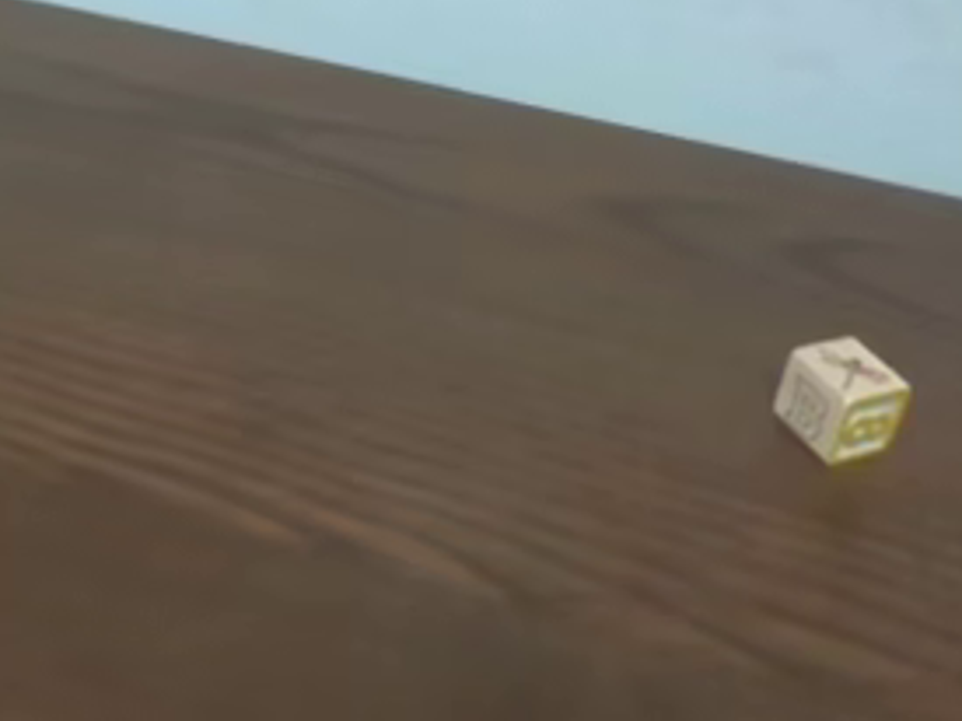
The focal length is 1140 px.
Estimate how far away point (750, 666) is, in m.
0.313
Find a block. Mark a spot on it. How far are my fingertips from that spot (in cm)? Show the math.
Where the fingertips would meet: at (458, 641), depth ≈ 9.5 cm
Block: at (837, 400), depth ≈ 38.1 cm
Ahead = object depth - fingertip depth = 38.1 - 9.5 = 28.6 cm
Right of the fingertips ≈ 12.4 cm
Down from the fingertips ≈ 2.1 cm
Straight-line distance = √(ahead² + right² + down²) = √(28.6² + 12.4² + 2.1²) = 31.2 cm
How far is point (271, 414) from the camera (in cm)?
37.7
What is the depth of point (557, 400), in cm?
40.4
